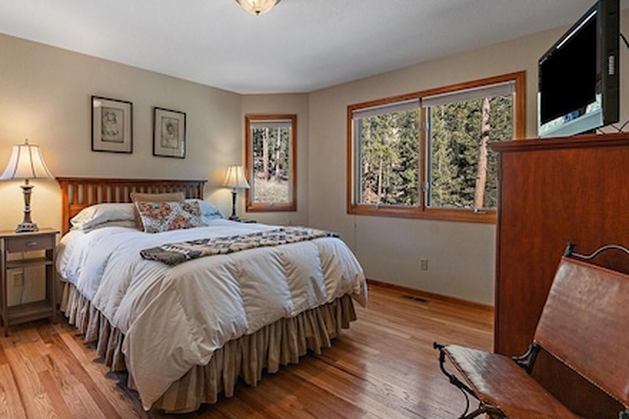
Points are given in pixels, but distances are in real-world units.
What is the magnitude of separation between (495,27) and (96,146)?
3.82m

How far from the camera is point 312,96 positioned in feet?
15.5

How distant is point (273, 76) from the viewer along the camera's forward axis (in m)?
4.04

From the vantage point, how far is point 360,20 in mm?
2714

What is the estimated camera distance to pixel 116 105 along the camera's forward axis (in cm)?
336

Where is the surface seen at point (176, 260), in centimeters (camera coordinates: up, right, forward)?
(-27, -75, 180)

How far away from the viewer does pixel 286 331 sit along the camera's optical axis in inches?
91.2

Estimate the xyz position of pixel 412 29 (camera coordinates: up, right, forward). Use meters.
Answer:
(1.50, 0.78, 2.92)

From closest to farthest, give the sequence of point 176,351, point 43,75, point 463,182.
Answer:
point 176,351 < point 43,75 < point 463,182

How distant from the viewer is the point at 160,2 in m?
2.21

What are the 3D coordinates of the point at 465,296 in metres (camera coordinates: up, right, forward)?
(-0.83, 1.42, 3.71)

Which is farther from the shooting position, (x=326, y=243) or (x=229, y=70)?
(x=229, y=70)

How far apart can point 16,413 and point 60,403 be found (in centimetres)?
20

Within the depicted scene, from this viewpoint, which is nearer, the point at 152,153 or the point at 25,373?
the point at 25,373

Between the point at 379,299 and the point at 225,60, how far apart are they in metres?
2.95

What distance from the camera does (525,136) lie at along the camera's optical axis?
130 inches

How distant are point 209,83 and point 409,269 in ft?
10.8

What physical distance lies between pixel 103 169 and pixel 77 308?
4.75 ft

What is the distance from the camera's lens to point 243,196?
476 cm

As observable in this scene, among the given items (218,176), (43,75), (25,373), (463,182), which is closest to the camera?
(25,373)

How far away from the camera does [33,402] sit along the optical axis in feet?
5.75

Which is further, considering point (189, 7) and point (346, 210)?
point (346, 210)

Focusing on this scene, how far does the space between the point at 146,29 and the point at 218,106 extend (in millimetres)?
1818
